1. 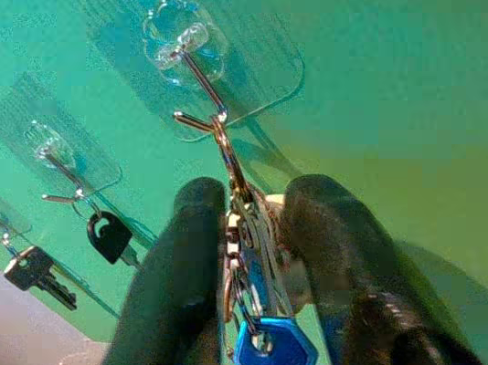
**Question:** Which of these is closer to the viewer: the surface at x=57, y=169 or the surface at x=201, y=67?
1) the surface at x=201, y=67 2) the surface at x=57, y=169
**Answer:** 1

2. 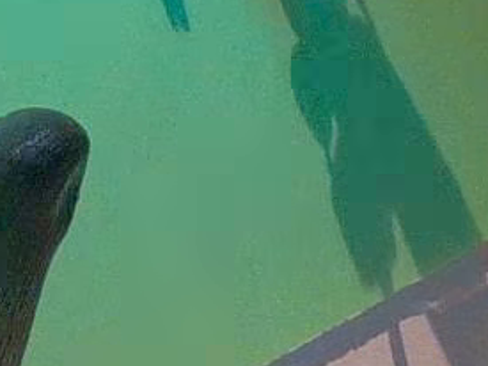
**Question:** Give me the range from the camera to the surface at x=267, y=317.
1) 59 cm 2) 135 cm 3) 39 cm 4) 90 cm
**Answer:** 3

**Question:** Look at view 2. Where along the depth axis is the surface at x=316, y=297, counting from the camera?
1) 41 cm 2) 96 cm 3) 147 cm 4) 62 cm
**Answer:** 1

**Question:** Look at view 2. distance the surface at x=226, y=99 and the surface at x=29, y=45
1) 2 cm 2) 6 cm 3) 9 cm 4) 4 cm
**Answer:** 3

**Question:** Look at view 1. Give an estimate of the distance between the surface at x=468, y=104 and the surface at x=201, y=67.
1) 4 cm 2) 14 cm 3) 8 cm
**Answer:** 3

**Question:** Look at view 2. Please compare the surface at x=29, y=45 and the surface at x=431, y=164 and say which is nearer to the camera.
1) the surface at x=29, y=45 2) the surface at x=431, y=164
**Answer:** 1

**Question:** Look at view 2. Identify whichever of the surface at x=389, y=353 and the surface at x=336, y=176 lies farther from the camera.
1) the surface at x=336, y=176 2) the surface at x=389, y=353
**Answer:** 2

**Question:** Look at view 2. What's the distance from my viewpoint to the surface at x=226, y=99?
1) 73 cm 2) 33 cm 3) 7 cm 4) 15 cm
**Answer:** 2

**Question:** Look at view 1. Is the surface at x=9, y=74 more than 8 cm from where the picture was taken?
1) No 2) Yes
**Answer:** 2

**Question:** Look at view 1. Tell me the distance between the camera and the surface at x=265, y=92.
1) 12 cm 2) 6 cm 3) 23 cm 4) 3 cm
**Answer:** 1

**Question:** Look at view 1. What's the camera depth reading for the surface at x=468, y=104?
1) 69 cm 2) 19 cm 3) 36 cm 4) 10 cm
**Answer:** 4

